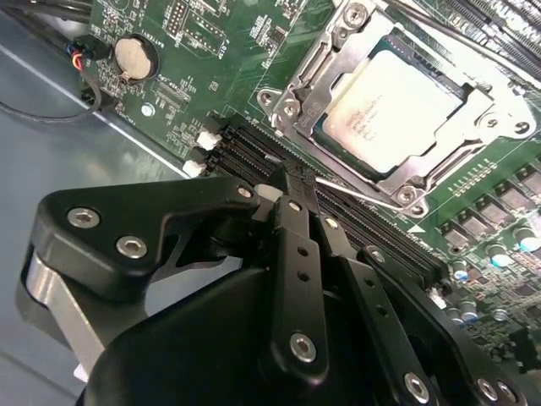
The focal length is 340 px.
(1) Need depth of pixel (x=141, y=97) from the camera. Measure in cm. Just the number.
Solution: 18.3
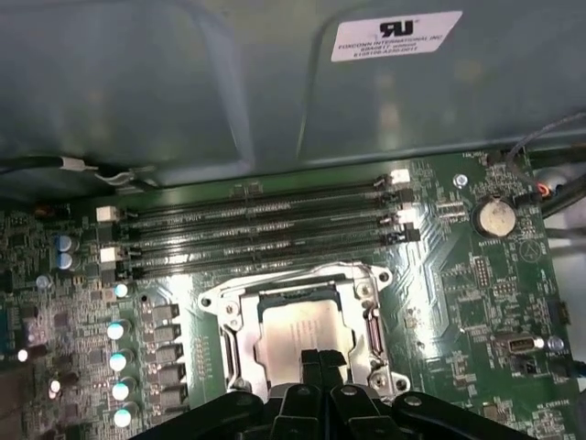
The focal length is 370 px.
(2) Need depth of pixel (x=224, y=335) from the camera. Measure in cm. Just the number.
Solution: 18.4
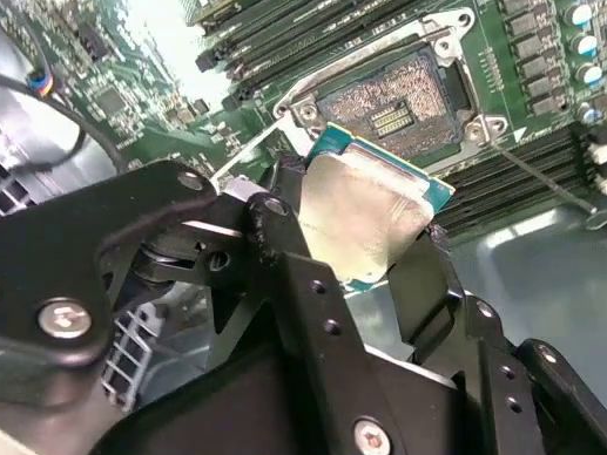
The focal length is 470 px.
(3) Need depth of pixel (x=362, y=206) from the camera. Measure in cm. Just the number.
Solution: 14.1
